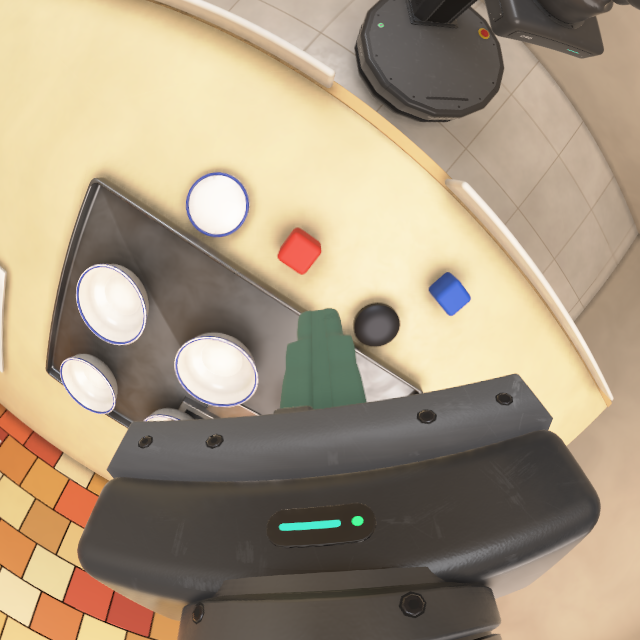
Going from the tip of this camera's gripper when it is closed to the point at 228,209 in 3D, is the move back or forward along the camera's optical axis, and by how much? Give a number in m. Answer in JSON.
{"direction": "forward", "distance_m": 0.279}

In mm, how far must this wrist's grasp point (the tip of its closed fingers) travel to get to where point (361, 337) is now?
374

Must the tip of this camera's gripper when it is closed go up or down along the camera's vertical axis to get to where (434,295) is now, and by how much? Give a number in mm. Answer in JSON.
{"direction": "up", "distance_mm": 43}

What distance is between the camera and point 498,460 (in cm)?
5.2

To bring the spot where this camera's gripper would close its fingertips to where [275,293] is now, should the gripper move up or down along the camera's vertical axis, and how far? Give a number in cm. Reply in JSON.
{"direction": "up", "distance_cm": 4.5}

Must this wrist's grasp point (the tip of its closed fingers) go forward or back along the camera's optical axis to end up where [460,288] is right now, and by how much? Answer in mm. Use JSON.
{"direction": "forward", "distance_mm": 303}

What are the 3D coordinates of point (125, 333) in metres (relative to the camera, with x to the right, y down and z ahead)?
(-0.353, 0.024, 0.504)

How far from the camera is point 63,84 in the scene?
0.318 metres

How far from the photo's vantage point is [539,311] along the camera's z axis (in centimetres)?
54.5

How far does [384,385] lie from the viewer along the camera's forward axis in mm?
606

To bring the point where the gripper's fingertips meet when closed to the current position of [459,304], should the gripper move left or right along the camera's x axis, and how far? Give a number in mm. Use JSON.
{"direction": "right", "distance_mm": 224}

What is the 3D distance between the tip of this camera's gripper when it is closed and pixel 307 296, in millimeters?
362

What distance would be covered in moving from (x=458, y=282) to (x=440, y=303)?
0.044 metres

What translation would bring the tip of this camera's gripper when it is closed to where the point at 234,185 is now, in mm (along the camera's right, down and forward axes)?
(-125, -200, 263)

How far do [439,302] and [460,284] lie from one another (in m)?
0.045

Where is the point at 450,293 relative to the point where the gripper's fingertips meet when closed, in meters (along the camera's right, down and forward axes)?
(0.204, -0.045, 0.307)

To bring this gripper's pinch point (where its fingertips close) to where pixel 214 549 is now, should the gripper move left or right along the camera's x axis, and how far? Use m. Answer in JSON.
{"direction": "left", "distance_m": 0.019}

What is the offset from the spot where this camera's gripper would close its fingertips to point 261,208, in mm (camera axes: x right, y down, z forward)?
(-88, -171, 290)

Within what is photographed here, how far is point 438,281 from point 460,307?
57mm

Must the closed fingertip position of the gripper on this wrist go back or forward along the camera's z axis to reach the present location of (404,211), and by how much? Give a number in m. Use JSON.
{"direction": "forward", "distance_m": 0.296}
